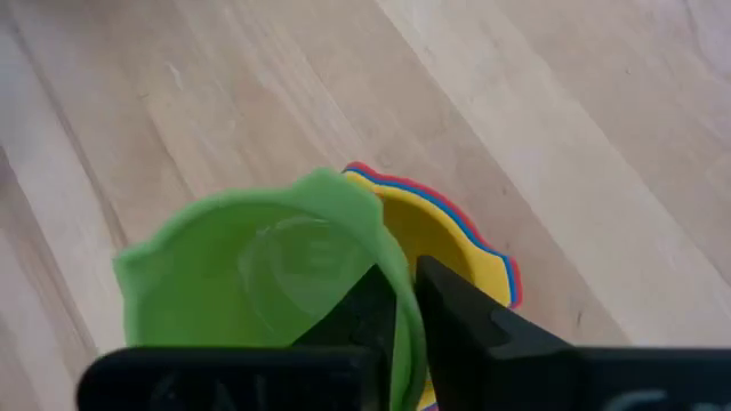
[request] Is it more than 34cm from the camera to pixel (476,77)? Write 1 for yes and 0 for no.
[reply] 0
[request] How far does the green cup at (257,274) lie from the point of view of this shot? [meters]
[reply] 0.116m
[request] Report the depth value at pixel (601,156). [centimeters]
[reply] 16.9cm
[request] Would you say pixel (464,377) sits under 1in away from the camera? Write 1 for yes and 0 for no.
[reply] 0
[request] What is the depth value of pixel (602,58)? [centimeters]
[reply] 17.3cm
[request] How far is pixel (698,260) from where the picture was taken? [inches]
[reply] 6.3in
